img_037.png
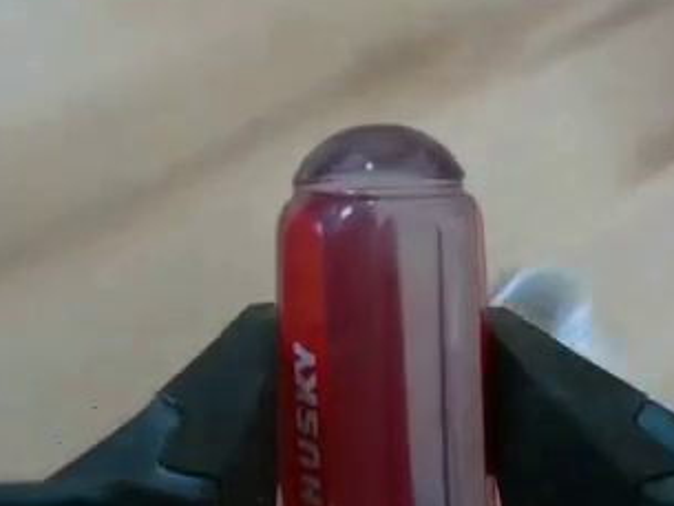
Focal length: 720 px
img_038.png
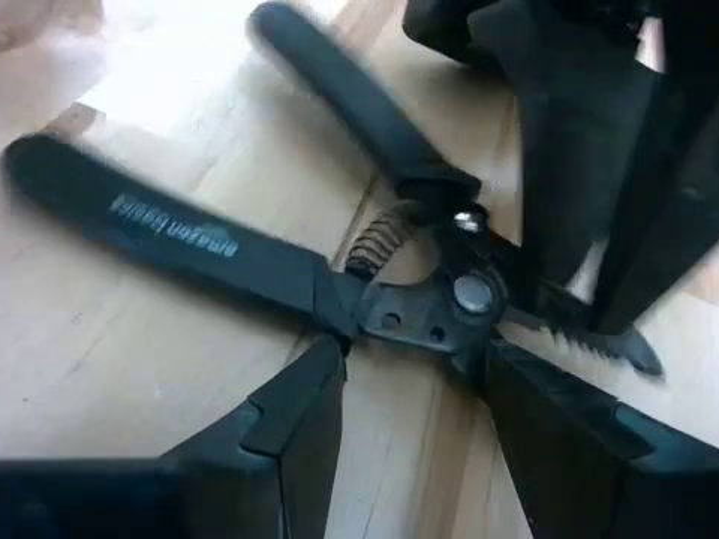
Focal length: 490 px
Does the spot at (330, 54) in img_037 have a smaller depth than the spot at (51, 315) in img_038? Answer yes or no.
No
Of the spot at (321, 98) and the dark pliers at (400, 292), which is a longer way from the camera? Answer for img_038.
spot at (321, 98)
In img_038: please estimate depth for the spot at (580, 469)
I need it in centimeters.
7
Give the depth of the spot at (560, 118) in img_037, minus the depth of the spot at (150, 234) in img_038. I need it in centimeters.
8
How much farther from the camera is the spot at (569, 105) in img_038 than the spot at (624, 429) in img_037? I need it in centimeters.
3
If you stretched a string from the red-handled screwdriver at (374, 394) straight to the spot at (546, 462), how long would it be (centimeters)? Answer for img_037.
2
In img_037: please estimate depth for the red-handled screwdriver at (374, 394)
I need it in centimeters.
9
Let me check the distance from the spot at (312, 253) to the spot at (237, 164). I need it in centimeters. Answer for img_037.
9
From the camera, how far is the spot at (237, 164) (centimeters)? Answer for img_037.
17
